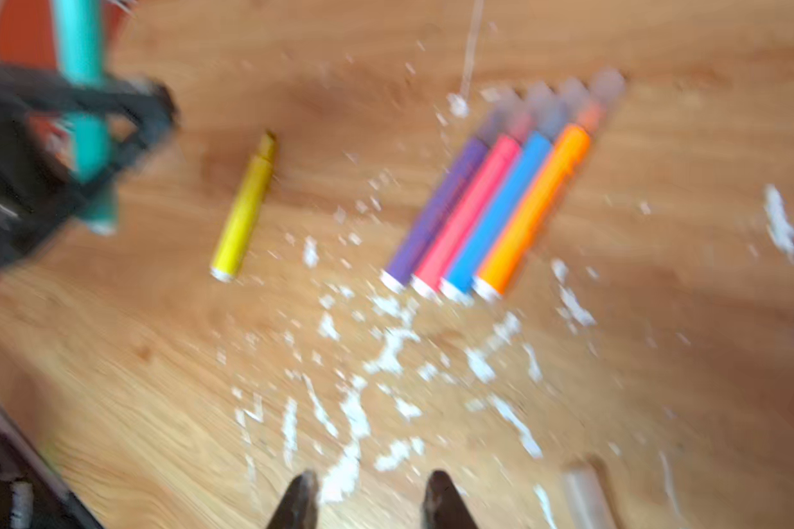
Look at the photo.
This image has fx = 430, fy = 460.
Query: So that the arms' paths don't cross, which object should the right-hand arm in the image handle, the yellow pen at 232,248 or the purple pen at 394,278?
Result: the purple pen
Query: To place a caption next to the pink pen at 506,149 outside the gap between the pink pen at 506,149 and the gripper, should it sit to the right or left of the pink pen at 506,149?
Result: right
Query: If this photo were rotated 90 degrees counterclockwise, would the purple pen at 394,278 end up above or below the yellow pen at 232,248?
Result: above
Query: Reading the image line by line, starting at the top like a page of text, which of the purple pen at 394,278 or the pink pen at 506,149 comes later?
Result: the purple pen
